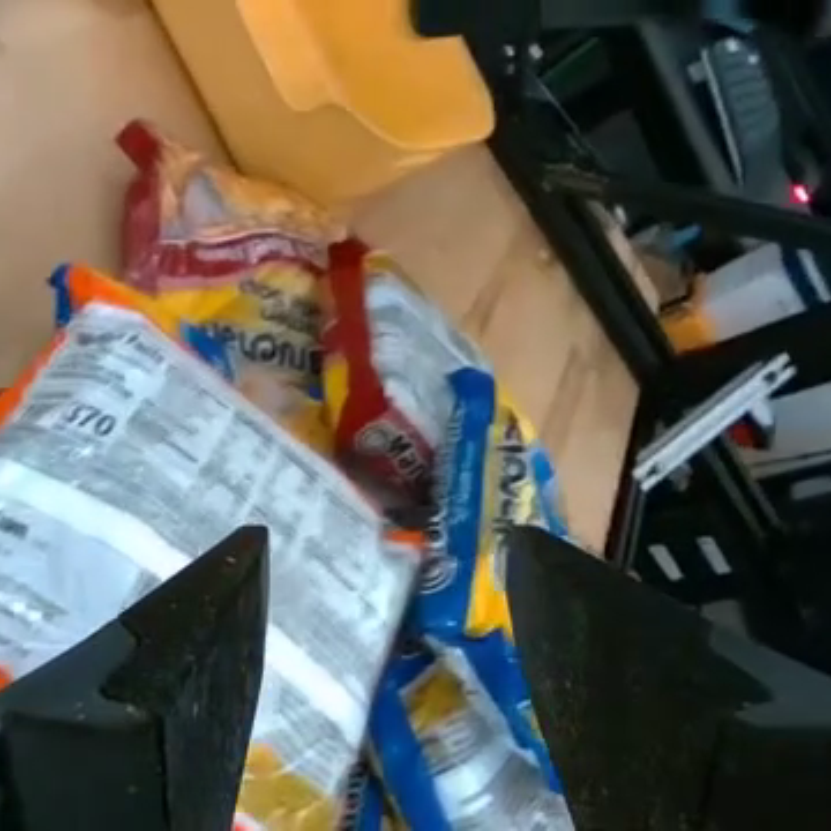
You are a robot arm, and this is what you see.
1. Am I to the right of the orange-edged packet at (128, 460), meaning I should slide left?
yes
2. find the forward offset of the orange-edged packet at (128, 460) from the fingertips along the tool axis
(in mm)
approx. 62 millimetres
